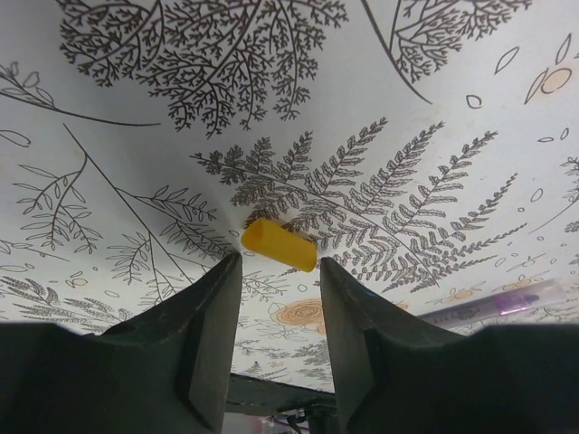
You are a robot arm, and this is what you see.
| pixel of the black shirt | Can't see any black shirt. |
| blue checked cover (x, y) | No blue checked cover visible. |
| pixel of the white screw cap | No white screw cap in view. |
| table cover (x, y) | (425, 117) |
